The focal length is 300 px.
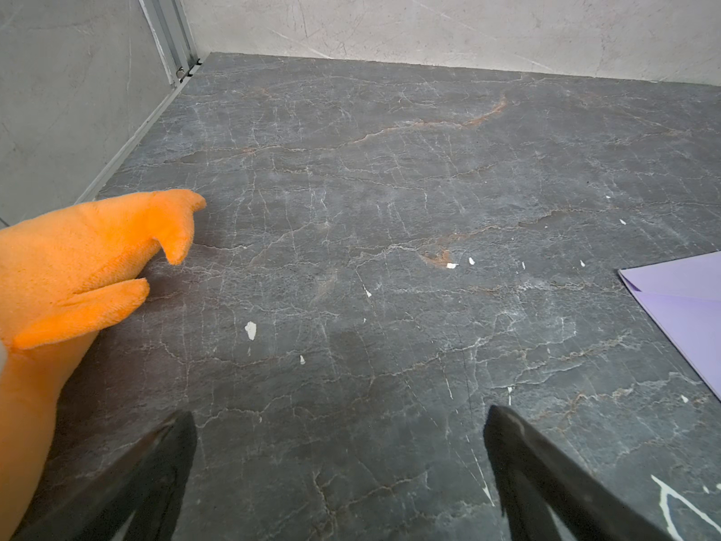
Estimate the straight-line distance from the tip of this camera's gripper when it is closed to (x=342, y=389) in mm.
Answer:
60

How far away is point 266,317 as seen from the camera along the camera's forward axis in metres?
0.17

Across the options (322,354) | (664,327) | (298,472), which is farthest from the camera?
(664,327)

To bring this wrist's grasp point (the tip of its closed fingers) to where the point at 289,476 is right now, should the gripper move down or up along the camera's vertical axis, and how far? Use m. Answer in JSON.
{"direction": "down", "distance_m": 0.038}

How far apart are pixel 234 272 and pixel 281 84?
23.2cm

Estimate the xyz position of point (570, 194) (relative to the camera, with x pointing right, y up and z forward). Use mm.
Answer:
(163, 56, 247)

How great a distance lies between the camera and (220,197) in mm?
222

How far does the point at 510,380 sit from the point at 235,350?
14.6 centimetres

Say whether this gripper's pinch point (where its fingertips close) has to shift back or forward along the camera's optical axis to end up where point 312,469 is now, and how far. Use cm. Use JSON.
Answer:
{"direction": "forward", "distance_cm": 4.0}

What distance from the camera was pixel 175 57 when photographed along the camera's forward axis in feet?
1.17

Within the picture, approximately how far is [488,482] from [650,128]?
35.1 cm

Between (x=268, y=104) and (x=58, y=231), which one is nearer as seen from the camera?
(x=58, y=231)

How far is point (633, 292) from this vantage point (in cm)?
19.9

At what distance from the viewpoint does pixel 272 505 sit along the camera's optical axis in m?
0.13

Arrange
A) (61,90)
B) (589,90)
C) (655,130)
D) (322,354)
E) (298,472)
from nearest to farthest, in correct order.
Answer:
1. (298,472)
2. (322,354)
3. (61,90)
4. (655,130)
5. (589,90)

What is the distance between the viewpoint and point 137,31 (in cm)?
32.9

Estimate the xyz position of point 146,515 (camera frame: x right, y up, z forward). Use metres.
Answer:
(-0.056, -0.060, 0.078)

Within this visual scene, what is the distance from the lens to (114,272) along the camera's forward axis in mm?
148

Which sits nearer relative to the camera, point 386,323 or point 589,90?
point 386,323

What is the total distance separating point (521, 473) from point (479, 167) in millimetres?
225

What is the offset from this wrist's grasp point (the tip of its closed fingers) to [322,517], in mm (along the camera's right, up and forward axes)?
(-10, -49, 31)

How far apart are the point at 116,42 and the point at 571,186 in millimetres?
467

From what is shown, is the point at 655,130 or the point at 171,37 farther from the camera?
the point at 171,37

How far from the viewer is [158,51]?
13.95 inches

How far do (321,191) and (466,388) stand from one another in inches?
6.25

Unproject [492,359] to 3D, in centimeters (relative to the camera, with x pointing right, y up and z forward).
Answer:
(7.1, -4.4, 17.0)

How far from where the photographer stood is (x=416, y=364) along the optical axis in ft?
0.54
